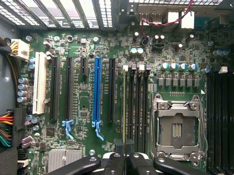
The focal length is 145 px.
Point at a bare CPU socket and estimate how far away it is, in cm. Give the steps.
Position in the image: (176, 129)
Opposite edges: (157, 130), (203, 129)
Size in pixels = sqrt((203 - 157)^2 + (130 - 129)^2) = 46 px
True size: about 6.7 cm
Distance = focal length * true size / size in pixels = 145 * 6.7 / 46 = 21.1 cm
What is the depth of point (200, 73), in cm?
21.4
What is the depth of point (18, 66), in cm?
20.7
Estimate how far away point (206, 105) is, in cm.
21.1
